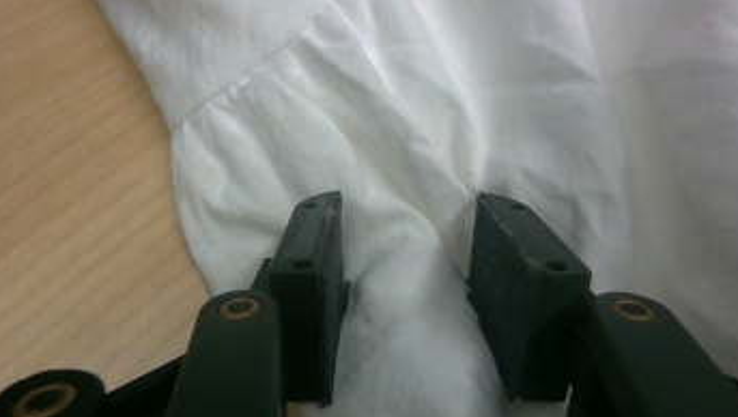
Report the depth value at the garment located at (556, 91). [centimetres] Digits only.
12.9

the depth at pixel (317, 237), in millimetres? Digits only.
85

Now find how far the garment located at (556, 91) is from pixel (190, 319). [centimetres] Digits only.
11.3

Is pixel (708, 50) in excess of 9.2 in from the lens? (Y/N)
N

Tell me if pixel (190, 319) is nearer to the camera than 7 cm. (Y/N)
N

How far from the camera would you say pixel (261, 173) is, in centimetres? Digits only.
11.3

